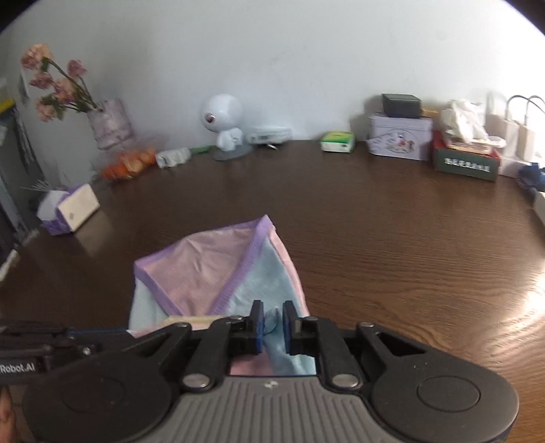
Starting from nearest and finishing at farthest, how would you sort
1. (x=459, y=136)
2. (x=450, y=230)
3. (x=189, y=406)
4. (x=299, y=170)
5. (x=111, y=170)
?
(x=189, y=406), (x=450, y=230), (x=459, y=136), (x=299, y=170), (x=111, y=170)

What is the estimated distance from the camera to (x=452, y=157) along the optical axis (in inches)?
10.45

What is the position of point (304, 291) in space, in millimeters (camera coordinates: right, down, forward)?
(24, 34, 191)

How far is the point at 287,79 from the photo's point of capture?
0.413 m

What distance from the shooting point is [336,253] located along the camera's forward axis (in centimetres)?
21.6

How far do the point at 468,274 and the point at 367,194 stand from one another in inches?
5.95

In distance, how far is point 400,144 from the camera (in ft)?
1.065

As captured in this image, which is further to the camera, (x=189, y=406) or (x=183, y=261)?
(x=183, y=261)

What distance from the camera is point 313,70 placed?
0.379 m

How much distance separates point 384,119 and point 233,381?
386 millimetres

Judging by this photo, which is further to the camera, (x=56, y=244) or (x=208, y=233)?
(x=56, y=244)

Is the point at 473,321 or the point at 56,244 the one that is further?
the point at 56,244

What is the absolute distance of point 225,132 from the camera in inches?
17.88

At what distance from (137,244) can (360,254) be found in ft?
0.888

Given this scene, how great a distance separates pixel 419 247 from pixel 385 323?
0.086m

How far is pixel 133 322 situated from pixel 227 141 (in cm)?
38.7

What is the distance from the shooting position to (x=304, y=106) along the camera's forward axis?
43.7 cm

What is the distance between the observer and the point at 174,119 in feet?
1.956

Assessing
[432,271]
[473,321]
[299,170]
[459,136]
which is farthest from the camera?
[299,170]

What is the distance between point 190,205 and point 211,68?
0.356 m

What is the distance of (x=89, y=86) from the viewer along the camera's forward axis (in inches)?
24.94

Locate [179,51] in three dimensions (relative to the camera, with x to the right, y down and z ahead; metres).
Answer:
(-0.223, -0.470, 0.446)

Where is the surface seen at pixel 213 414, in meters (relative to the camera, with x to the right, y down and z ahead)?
(-0.012, 0.034, 0.042)
